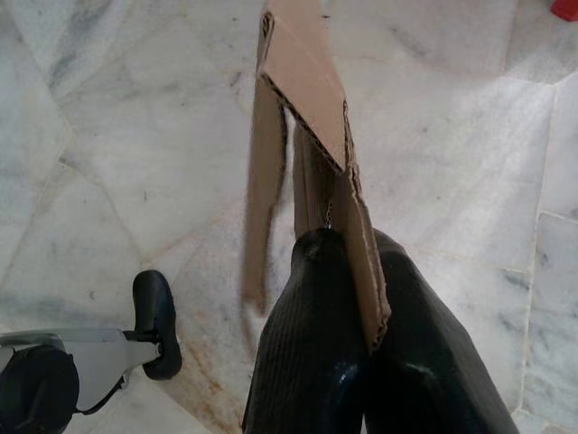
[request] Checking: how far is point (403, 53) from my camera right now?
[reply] About 27.2 inches
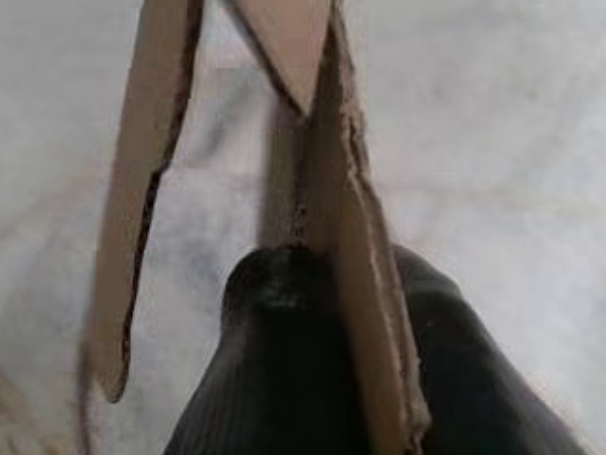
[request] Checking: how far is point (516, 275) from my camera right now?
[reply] About 27.1 inches
